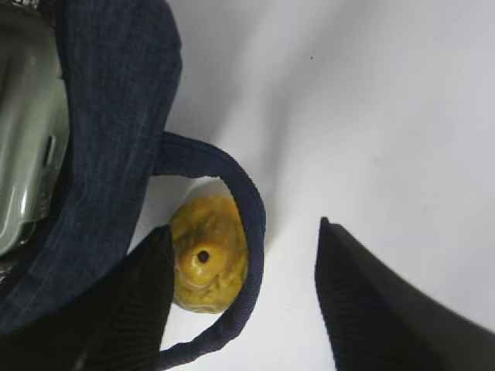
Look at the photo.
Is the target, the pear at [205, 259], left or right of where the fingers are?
Left.
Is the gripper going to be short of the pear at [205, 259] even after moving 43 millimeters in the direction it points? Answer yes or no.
Yes.
